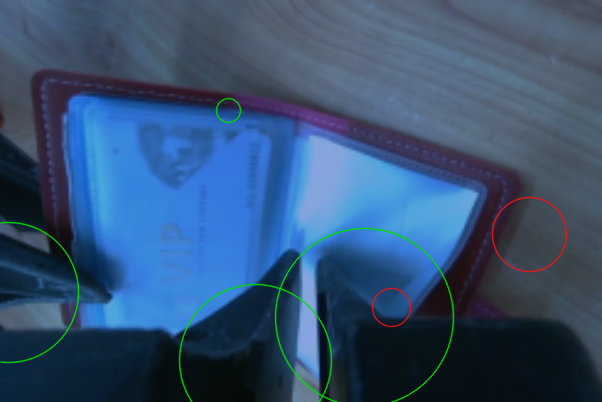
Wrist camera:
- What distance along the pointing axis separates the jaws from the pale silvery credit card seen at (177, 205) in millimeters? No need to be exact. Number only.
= 7
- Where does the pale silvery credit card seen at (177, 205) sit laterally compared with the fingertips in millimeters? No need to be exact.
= left: 44
